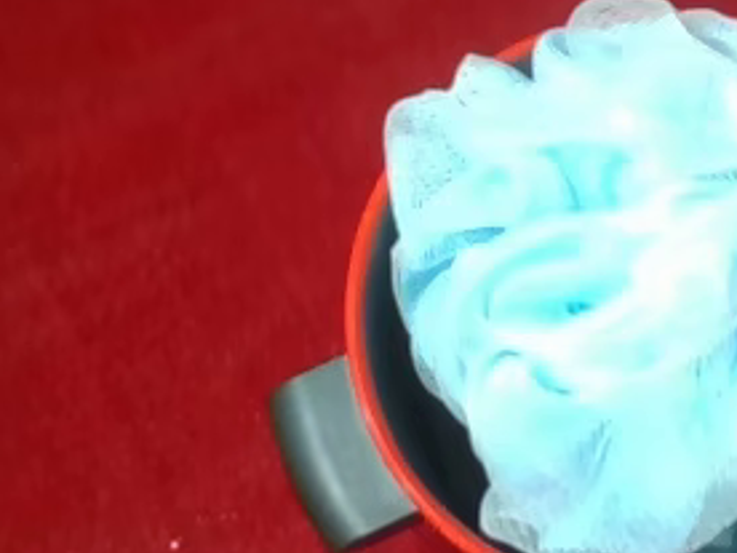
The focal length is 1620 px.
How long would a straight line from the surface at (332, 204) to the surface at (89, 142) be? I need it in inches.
roughly 2.9 inches
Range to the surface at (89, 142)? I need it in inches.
That's 19.2 inches.
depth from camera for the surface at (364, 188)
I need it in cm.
Maybe 46.7 centimeters.
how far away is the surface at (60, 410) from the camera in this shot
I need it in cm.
Depth: 46.8 centimeters.
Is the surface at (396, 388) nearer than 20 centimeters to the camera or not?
No.
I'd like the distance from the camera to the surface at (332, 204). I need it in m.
It's roughly 0.468 meters from the lens.
